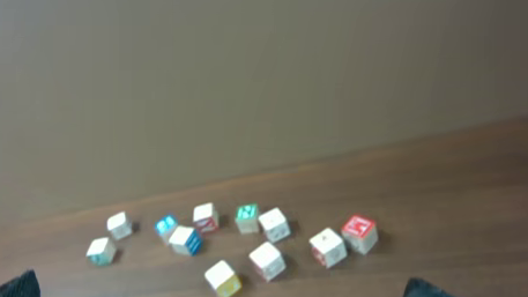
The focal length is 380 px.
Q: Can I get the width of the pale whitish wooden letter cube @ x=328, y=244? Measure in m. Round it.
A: 0.04
